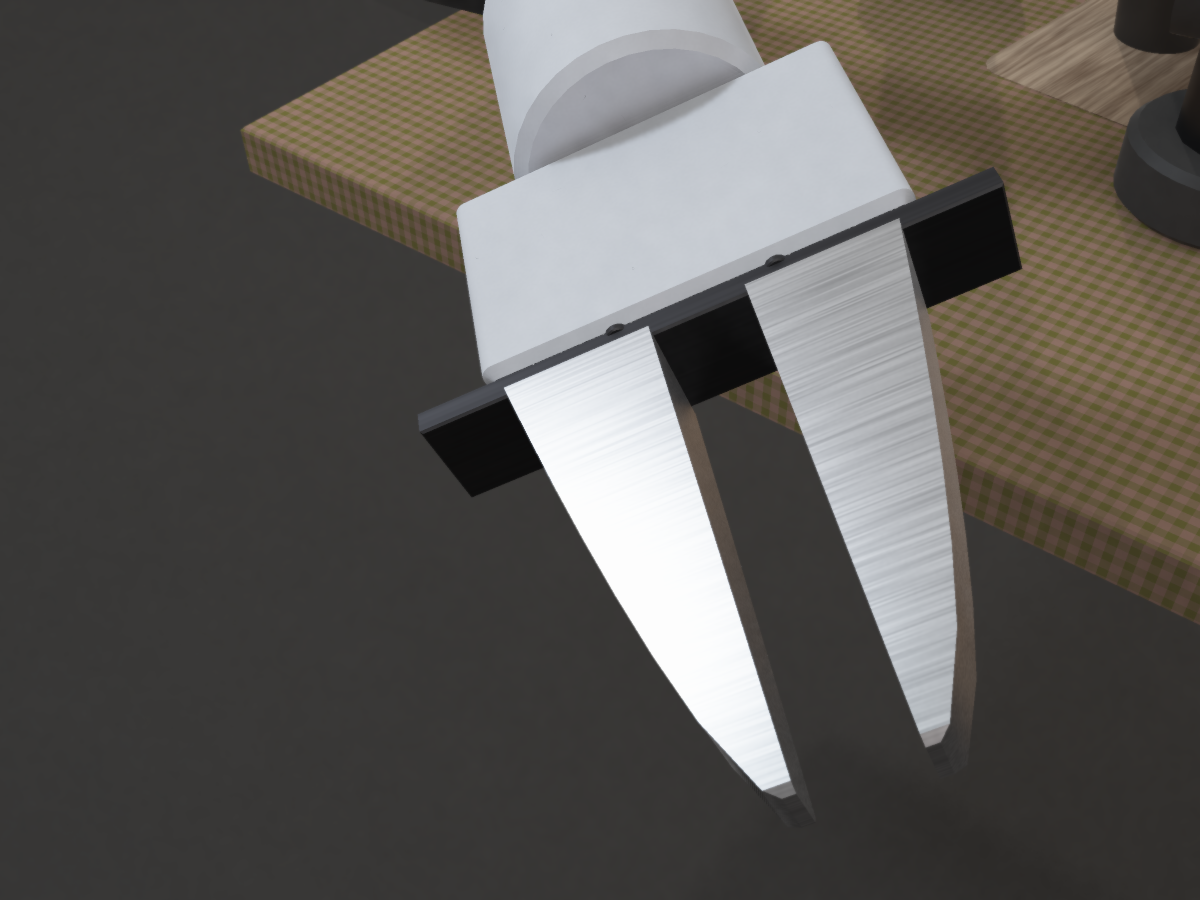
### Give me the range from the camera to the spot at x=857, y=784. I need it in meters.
That's 1.21 m.

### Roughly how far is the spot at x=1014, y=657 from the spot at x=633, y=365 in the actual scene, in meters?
Just about 1.16 m.

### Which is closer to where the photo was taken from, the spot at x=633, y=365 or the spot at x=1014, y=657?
The closer one is the spot at x=633, y=365.

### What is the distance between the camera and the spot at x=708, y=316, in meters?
Its depth is about 0.26 m.

